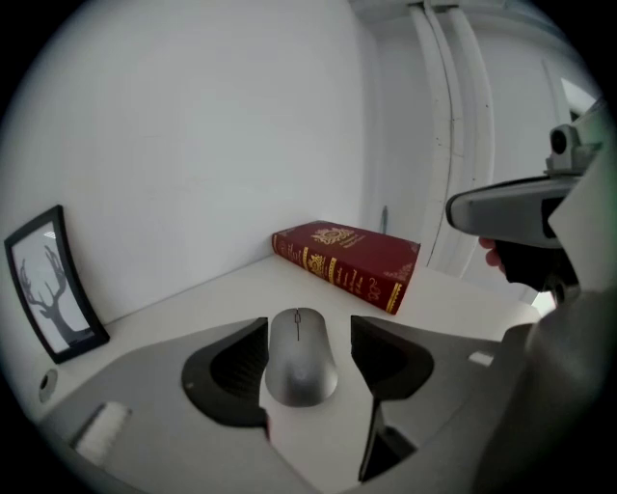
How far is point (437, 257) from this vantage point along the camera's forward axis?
574 mm

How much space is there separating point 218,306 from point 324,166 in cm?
42.4

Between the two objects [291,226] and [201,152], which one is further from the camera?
[291,226]

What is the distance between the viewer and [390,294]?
0.542 feet

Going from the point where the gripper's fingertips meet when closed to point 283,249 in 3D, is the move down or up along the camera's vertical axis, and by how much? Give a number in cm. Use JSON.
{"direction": "up", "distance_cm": 4.8}

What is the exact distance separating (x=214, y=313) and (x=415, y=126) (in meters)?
1.088

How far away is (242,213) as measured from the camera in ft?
0.864

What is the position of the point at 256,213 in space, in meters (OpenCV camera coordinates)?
(-0.108, -0.068, 0.286)

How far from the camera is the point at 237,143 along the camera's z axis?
215 millimetres

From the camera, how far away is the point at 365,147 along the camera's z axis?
53.8cm

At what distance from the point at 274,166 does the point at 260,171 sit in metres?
0.035

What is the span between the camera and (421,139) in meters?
0.553

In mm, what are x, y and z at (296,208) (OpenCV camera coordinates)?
(-33, -96, 361)

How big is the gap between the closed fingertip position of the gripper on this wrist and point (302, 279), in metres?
0.147

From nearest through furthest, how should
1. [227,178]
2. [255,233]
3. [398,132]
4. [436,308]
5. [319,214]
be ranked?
1. [436,308]
2. [227,178]
3. [255,233]
4. [319,214]
5. [398,132]

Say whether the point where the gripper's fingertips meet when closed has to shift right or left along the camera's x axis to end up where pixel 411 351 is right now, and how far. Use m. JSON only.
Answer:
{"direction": "right", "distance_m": 0.029}

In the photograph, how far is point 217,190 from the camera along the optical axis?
218 mm

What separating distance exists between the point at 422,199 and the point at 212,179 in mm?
816

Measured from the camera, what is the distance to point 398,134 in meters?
0.619

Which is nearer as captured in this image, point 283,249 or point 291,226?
point 283,249

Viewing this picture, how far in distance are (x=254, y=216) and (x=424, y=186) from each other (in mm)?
756

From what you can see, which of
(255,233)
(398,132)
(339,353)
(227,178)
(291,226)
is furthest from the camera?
(398,132)

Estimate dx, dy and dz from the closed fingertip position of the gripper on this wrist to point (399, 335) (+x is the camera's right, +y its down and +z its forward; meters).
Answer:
(0.032, -0.014, -0.057)

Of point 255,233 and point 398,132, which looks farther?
point 398,132

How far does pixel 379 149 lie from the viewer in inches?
25.40

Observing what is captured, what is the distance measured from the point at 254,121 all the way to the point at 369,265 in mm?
331

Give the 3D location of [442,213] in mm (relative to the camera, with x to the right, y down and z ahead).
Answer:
(590, -146, 503)
